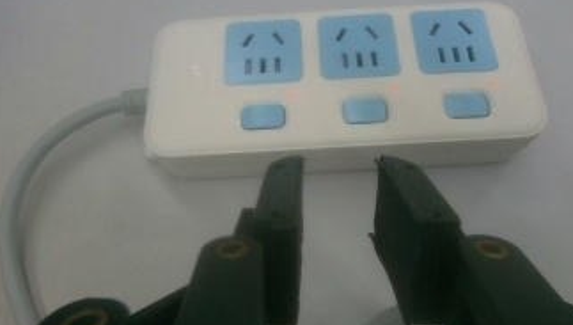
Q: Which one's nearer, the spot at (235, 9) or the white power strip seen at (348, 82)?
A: The white power strip seen at (348, 82), by the look of it.
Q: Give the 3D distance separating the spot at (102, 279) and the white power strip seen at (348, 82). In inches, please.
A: About 5 inches.
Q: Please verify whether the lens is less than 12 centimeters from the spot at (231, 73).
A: No
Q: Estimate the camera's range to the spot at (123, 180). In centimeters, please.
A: It's roughly 19 centimeters from the lens.
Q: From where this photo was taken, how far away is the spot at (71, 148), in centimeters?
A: The depth is 20 centimeters.
